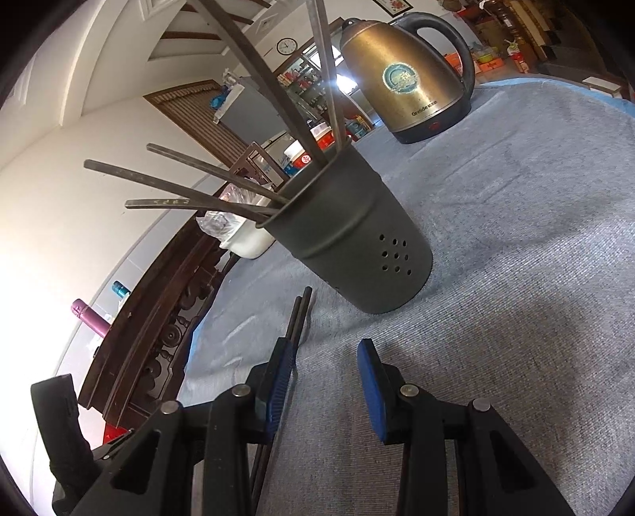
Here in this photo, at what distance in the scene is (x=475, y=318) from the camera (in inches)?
4.34

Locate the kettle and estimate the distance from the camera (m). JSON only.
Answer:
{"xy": [412, 79], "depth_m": 0.231}

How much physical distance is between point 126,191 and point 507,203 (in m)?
2.14

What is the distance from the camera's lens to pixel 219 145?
2281 mm

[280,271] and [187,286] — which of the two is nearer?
[280,271]

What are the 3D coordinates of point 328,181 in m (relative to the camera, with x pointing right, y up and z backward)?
(0.004, 0.047, -0.110)

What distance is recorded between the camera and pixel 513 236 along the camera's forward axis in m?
0.12

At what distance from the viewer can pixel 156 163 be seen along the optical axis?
1633mm

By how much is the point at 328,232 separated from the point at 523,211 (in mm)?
134

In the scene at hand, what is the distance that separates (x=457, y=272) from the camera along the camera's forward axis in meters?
0.14

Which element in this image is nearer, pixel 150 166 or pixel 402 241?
pixel 402 241

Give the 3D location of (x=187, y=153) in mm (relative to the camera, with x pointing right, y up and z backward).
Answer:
(-1330, 1267, -1929)

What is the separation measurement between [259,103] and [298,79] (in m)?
1.84

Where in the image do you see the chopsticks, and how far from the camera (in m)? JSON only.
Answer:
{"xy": [299, 314], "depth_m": 0.228}

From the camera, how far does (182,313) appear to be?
0.56 meters

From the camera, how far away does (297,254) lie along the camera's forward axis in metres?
0.14

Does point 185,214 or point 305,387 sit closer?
point 305,387

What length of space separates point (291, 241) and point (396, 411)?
0.328ft

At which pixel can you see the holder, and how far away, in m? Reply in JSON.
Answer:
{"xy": [357, 245], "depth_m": 0.129}

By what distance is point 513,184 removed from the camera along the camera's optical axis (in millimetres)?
134
